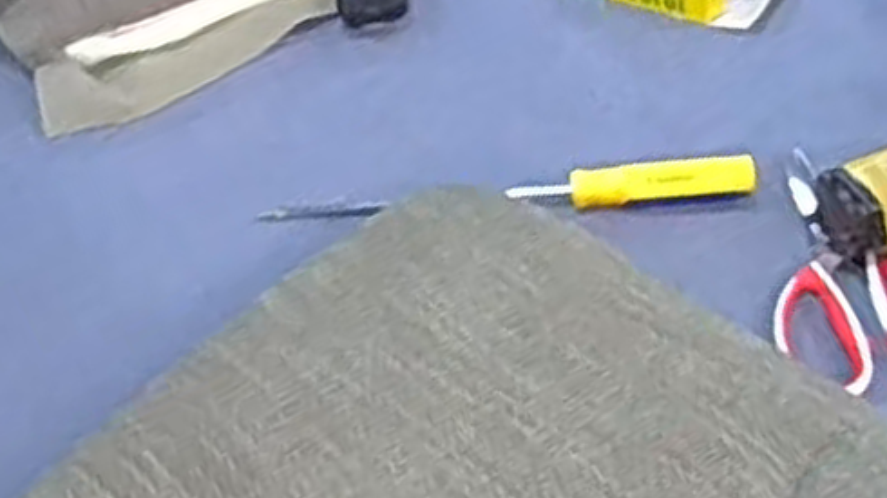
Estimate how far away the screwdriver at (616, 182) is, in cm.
82.7
